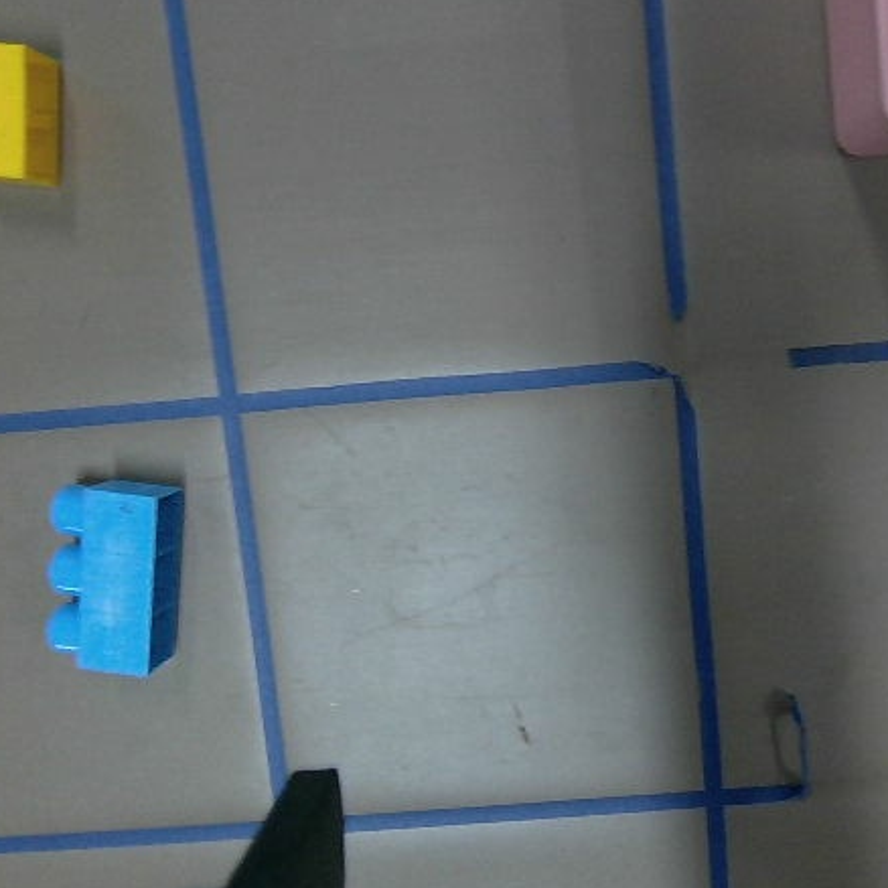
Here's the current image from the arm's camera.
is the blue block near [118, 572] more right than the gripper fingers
No
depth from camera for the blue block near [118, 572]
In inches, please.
I'd estimate 18.8 inches.
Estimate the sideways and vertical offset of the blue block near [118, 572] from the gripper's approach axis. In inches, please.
Move the gripper 9.5 inches left and 1.7 inches down.
